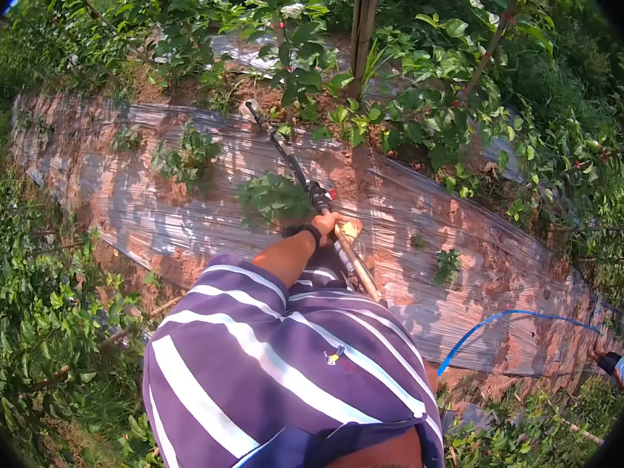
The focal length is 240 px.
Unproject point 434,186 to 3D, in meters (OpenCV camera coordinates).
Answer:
(0.701, -0.266, 1.231)

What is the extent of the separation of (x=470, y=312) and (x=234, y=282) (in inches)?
57.51

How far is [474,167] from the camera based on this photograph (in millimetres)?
1214

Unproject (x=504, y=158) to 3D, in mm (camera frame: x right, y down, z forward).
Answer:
(803, -302, 725)

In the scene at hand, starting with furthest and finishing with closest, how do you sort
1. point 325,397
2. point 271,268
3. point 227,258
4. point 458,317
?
point 458,317 → point 271,268 → point 227,258 → point 325,397

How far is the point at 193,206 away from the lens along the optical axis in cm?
129.3

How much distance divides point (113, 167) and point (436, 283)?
2.34 meters

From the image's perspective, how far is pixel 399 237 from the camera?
1.28 metres

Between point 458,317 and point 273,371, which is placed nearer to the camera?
point 273,371

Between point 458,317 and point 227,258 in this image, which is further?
point 458,317

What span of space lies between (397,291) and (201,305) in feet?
4.00

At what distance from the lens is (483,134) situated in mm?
675

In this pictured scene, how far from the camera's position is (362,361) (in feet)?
0.69

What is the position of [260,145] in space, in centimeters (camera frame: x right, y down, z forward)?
(-28.4, -49.4, 125.8)

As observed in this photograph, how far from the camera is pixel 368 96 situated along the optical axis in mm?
1190

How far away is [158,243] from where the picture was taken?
127.0cm

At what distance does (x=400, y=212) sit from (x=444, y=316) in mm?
673

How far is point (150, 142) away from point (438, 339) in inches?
87.64

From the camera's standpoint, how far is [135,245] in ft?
4.28

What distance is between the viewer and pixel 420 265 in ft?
4.10

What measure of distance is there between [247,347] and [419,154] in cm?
137.8

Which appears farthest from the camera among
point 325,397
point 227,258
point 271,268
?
point 271,268
